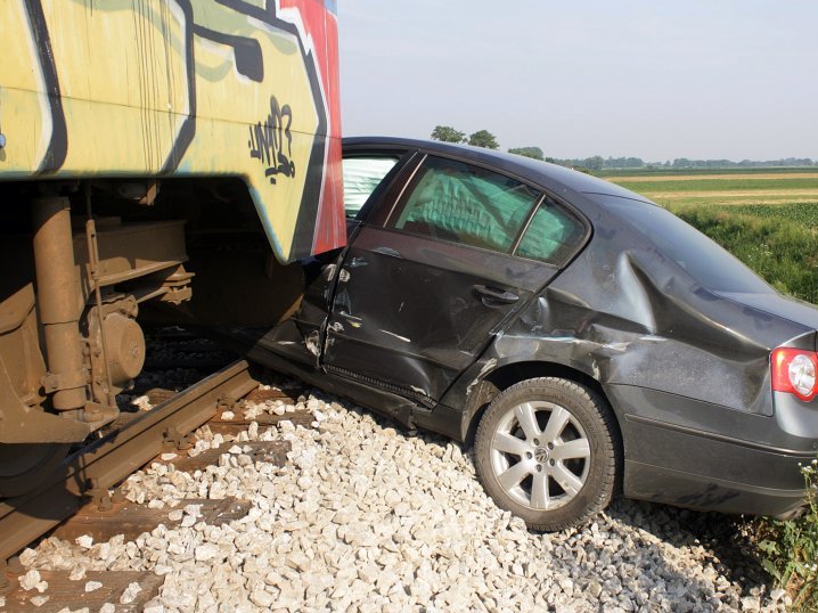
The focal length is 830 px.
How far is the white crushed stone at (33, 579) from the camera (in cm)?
333.2
